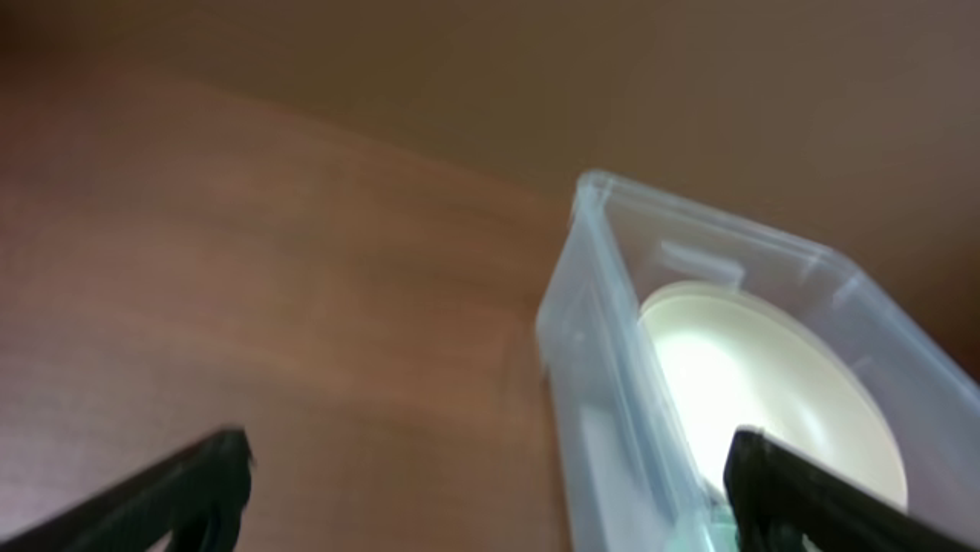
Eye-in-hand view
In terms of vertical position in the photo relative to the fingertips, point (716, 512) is further down.
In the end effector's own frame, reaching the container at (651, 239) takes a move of 13.7 centimeters to the right, 8.7 centimeters down and 32.7 centimeters forward.
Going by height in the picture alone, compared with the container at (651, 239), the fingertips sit lower.
